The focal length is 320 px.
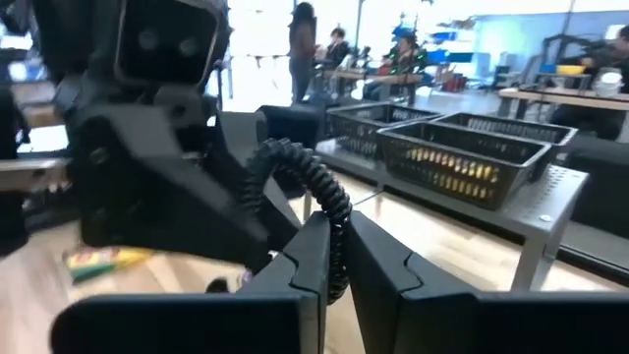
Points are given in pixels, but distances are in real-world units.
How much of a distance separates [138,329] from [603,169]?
264.9 centimetres

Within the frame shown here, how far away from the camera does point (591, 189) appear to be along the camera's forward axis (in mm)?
2040

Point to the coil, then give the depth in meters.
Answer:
(337, 265), 0.100 meters

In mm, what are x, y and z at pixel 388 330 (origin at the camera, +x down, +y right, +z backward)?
(32, 16, -66)

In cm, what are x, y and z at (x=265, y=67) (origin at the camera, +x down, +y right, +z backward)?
(-125.9, -55.1, -374.6)

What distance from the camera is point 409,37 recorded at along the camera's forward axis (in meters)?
3.845

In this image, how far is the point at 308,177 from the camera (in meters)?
0.104

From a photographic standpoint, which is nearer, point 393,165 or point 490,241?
point 393,165

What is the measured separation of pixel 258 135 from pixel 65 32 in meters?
0.116

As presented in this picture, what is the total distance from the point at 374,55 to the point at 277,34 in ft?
3.819

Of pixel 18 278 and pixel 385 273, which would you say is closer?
pixel 385 273

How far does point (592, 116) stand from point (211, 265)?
2.993 metres

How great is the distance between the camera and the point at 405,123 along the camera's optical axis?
1.373 ft

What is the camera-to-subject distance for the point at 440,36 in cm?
380.7

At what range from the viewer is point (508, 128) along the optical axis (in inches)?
18.46

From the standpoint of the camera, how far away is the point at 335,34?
12.654 ft

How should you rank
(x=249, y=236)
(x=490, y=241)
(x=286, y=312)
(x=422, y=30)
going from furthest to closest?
1. (x=422, y=30)
2. (x=490, y=241)
3. (x=249, y=236)
4. (x=286, y=312)

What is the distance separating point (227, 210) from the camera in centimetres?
10.8
